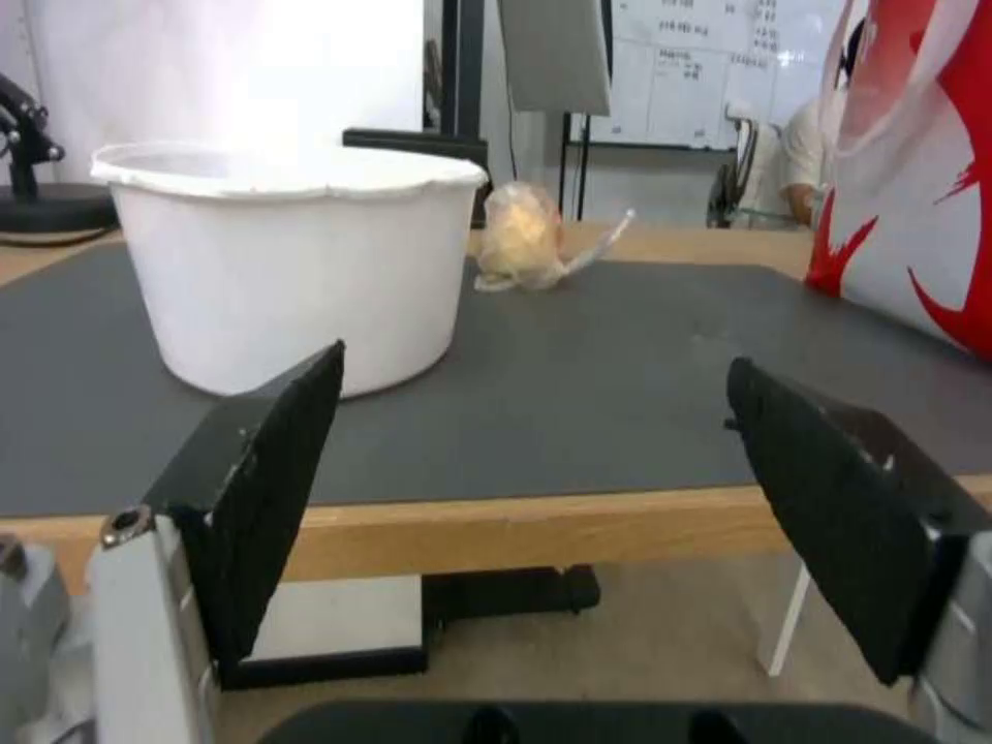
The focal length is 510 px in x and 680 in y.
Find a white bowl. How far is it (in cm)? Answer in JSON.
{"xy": [289, 264], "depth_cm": 24.8}
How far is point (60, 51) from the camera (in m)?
0.695
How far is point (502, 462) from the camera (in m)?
0.261
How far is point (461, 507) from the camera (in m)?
0.234
